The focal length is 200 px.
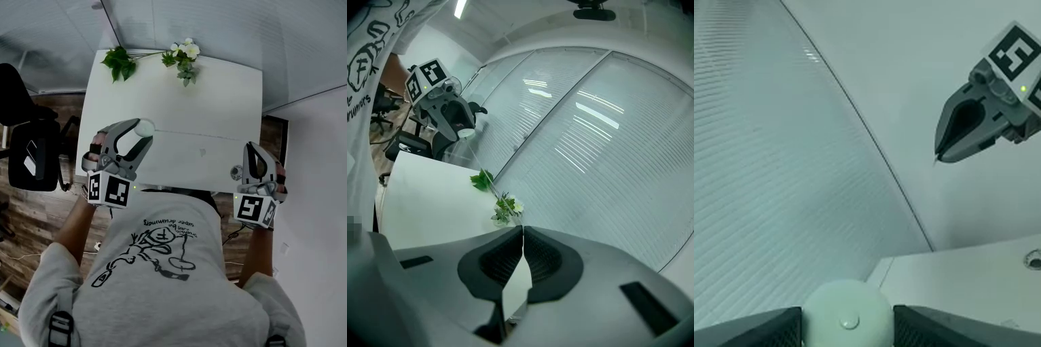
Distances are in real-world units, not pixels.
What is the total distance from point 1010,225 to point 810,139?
1.00 m

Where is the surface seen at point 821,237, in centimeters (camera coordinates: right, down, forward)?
(-15.3, 21.0, 63.3)

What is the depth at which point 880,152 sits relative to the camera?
1.08 m

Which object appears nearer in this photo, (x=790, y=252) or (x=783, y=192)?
(x=790, y=252)

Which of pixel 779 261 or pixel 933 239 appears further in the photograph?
pixel 933 239

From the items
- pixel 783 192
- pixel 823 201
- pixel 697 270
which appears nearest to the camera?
pixel 697 270

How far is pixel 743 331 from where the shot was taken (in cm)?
4.8

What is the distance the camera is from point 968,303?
1.237ft

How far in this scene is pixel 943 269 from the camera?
527mm

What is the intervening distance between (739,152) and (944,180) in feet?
2.86

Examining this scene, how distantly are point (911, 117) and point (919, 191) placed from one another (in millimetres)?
371

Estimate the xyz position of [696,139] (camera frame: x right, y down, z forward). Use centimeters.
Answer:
(-45.7, -11.2, 44.5)

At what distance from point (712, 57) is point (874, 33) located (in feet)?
2.27

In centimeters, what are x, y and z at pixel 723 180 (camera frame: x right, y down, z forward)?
(-38.5, 0.8, 46.7)

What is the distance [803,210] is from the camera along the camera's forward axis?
624mm

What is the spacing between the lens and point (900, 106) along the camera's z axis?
958 millimetres

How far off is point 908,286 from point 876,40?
3.350ft

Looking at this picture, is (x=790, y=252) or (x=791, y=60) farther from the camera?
(x=791, y=60)

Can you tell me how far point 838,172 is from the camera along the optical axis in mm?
804

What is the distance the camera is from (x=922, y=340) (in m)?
0.06

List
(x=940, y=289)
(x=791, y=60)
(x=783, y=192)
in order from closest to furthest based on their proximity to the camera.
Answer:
(x=940, y=289) < (x=783, y=192) < (x=791, y=60)

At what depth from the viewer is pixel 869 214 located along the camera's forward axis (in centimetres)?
85.3

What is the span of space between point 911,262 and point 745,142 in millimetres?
660
